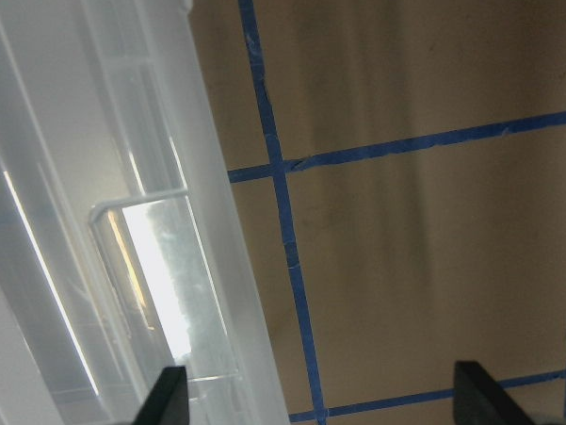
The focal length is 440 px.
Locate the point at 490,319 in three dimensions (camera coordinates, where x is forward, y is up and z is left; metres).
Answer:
(0.381, -0.094, -0.181)

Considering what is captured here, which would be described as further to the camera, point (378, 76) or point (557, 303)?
point (557, 303)

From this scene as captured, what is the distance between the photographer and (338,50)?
308mm

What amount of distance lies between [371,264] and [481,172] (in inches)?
4.39

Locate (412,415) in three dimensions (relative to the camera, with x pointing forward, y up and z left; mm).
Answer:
(412, -192, -123)

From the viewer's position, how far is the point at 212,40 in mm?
304

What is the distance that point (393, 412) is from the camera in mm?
410

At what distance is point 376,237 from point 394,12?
165mm

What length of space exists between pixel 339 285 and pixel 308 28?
20.0 cm

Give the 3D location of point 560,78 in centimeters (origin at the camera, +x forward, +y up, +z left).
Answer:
(31.8, 9.8, -20.3)

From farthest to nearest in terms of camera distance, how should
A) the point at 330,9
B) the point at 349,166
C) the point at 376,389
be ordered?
the point at 376,389 > the point at 349,166 > the point at 330,9

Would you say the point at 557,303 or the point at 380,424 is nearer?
the point at 557,303

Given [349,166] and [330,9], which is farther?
[349,166]

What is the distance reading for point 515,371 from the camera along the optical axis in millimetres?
399

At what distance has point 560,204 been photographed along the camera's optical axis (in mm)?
349

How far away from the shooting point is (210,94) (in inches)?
12.41

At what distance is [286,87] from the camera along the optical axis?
315 mm

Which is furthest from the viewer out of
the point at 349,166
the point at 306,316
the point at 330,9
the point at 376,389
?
the point at 376,389

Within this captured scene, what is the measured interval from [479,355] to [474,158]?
18.2 centimetres

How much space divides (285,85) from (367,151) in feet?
0.257

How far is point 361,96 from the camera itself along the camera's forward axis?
0.318 meters

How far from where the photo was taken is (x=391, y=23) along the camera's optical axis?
30.3cm

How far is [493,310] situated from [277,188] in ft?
0.712
